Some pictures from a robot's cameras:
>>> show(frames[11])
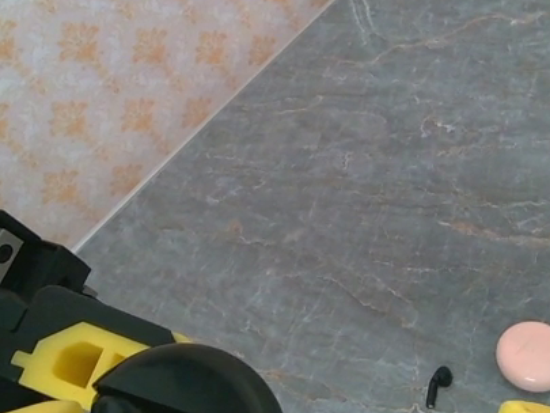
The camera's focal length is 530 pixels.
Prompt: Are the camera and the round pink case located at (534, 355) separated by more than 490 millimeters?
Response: No

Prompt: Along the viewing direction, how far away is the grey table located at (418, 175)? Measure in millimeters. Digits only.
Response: 519

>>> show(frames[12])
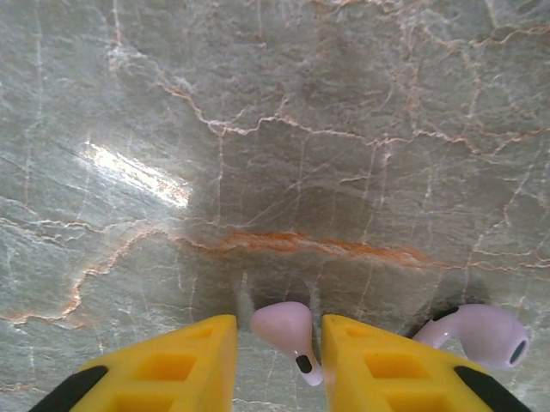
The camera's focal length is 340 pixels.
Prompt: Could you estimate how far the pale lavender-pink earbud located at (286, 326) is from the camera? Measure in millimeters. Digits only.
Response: 86

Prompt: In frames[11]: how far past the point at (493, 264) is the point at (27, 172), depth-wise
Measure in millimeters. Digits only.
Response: 248

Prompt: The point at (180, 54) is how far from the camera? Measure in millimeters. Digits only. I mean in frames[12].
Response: 71

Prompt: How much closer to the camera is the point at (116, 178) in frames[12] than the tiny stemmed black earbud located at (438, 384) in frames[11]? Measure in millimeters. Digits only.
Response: 305

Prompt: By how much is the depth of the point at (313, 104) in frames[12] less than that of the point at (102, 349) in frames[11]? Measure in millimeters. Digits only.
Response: 62

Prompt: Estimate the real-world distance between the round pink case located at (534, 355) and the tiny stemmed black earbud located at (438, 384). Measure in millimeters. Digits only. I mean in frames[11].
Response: 72

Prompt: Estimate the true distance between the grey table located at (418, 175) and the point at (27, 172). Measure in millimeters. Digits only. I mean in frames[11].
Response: 481

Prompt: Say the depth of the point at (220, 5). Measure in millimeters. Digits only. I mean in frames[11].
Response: 756

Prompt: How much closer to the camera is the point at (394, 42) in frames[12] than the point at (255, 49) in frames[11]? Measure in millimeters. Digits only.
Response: 754

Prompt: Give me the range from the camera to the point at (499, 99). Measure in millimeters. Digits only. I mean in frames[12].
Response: 72

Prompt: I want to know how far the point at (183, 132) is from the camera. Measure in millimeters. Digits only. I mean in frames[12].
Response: 77

